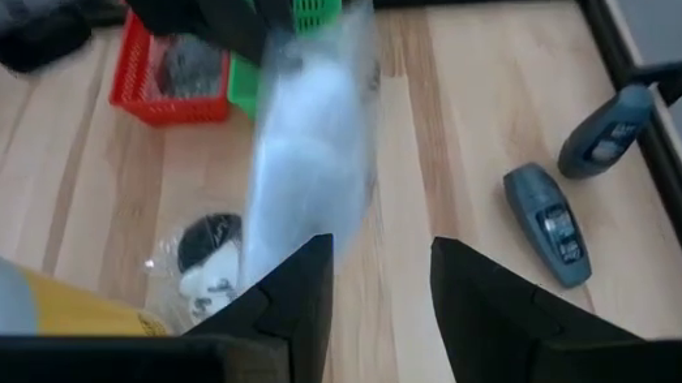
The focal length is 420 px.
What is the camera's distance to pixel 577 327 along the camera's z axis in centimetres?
6.1

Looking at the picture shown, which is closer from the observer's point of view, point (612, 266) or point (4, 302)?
point (4, 302)

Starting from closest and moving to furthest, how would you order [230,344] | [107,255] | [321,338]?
1. [230,344]
2. [321,338]
3. [107,255]

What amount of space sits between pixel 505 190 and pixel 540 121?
4.30 inches

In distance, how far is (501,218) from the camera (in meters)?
0.404

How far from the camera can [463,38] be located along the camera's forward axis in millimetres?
497

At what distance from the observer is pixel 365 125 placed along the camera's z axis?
11.1cm

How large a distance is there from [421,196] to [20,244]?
39.1cm

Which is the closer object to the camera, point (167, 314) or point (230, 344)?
point (230, 344)

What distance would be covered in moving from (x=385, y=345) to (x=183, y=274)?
18.8 cm

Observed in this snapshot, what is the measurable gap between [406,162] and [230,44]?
317mm

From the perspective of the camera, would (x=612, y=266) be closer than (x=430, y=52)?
Yes

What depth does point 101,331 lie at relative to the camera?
0.247 m

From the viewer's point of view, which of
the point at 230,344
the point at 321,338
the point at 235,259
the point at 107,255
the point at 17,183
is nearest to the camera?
the point at 230,344

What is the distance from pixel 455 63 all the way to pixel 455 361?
1.468ft

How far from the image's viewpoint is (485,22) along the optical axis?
1.661ft

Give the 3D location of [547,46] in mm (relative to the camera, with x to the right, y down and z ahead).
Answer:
(242, -171, 489)

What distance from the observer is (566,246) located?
35.9 cm

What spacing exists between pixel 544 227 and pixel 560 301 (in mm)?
323

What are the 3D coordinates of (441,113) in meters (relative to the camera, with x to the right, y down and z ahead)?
(0.108, -0.084, 0.454)

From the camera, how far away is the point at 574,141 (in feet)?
1.246

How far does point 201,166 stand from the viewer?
437mm

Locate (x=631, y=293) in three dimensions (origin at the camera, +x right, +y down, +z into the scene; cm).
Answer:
(25.5, 9.0, 37.1)
